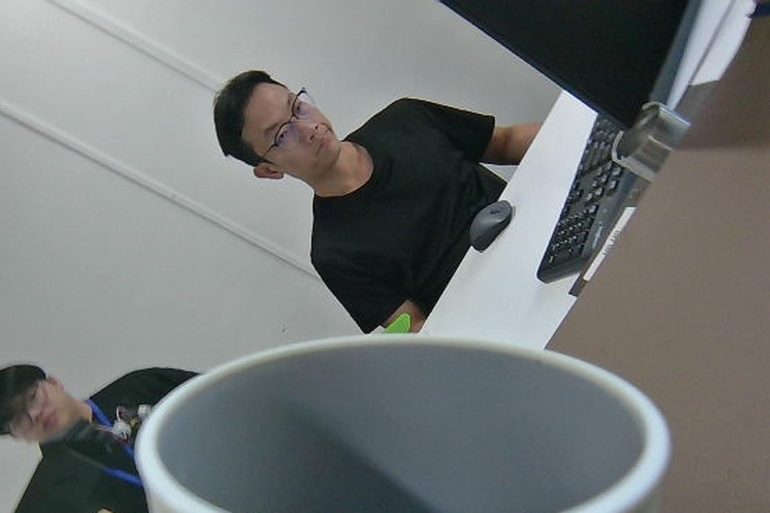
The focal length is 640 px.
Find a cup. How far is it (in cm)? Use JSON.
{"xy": [374, 501], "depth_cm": 15.6}
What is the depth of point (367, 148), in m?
1.426
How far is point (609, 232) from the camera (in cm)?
73.3
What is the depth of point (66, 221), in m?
2.427
